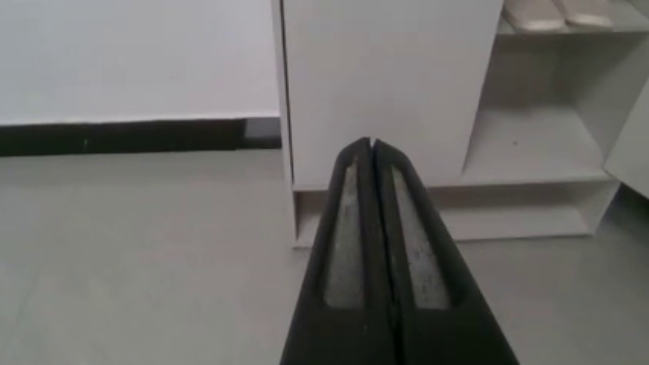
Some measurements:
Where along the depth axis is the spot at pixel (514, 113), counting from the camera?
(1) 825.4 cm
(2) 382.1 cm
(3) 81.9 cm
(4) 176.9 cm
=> 3
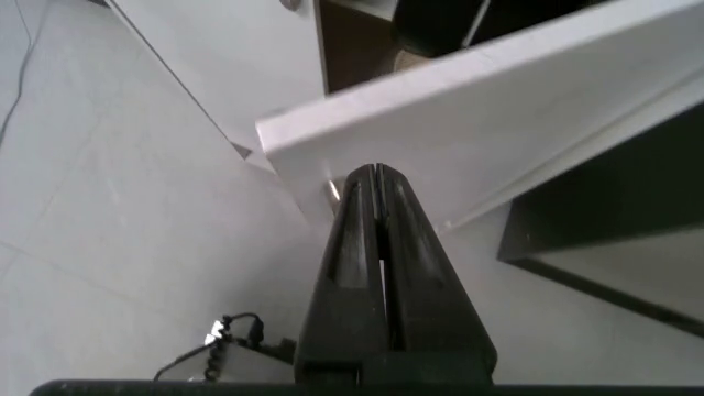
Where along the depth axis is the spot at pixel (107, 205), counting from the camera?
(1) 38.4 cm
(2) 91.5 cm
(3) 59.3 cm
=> 2
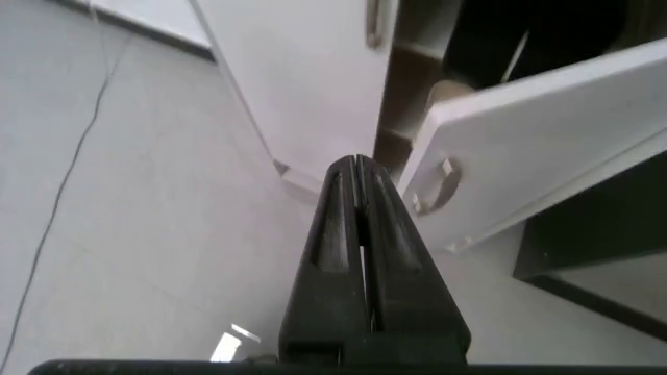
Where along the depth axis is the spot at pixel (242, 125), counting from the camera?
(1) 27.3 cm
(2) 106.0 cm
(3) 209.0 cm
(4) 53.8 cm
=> 2
